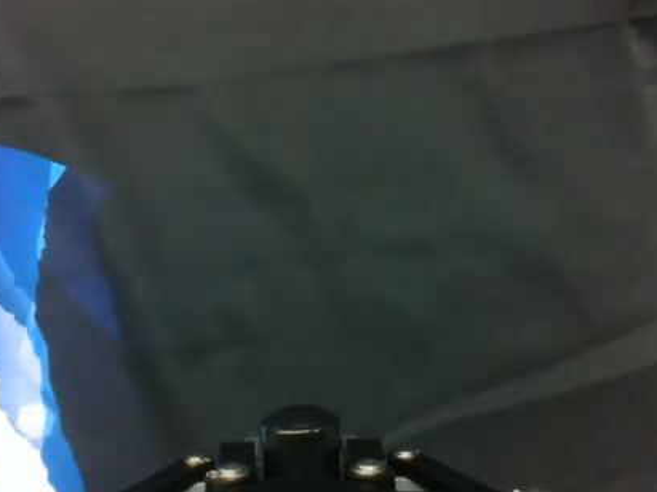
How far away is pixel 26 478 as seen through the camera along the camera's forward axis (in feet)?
1.20

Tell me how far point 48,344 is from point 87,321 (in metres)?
0.02

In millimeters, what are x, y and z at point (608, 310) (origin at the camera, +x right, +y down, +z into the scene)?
(144, 33, 376)

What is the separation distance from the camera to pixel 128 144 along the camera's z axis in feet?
1.15

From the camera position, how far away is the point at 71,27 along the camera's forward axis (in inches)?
13.40

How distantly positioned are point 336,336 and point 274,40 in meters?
0.15

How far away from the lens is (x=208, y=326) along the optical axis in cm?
36.3

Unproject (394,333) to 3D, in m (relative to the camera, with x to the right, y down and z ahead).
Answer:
(0.034, 0.045, 0.370)

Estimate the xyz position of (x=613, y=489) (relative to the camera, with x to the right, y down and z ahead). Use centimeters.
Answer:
(15.1, 13.0, 38.9)

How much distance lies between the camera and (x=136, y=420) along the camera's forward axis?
36.7 centimetres

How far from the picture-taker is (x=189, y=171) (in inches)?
13.88

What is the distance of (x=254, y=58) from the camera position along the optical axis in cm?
34.8

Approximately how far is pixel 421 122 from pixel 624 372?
16.9cm

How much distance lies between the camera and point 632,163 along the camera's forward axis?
366 mm

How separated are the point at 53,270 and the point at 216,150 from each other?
0.10m

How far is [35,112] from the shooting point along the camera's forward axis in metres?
0.34

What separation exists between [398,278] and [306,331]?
0.178 feet

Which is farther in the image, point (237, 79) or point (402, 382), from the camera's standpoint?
point (402, 382)

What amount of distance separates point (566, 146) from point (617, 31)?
6.0cm

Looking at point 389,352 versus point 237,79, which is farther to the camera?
point 389,352
